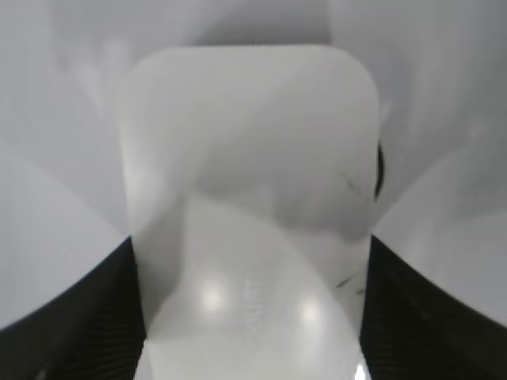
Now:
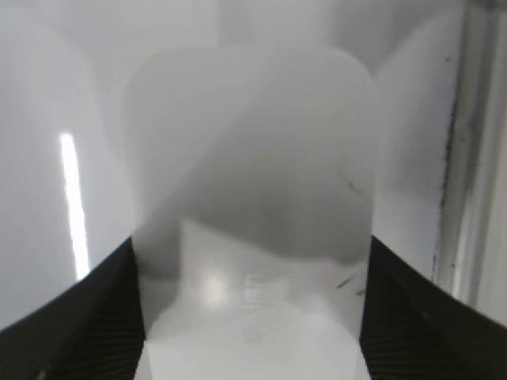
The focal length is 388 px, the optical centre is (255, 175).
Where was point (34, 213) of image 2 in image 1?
[45, 161]
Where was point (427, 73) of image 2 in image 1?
out of view
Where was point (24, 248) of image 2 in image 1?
[10, 216]
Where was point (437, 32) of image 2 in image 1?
out of view
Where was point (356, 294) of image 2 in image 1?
moved
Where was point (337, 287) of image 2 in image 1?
moved
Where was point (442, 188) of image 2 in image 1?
out of view
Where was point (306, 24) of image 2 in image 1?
out of view
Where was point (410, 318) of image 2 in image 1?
on the gripper
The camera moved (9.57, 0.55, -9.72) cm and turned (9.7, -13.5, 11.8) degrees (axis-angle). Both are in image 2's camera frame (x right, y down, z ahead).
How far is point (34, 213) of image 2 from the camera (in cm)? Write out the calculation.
Same point in image 1: (45, 161)
Lens distortion: small
With the camera's turn undone = (45, 161) rotated by (-9.7, 13.5, -11.8) degrees = (157, 256)
Shift in x = 157 - 34 = 123 px
Pixels from centre = 157 - 255 = -98 px
Depth = (focal length × move right - pixels from centre × move ahead) / shift = (388 × 9.57 - (-98) × (-9.72)) / 123 = (3713.16 - 952.56) / 123 = 2760.6 / 123 = 22.4 cm
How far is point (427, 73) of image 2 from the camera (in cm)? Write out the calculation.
Same point in image 1: out of view, so can't triangulate
Depth ≈ 18.2 cm
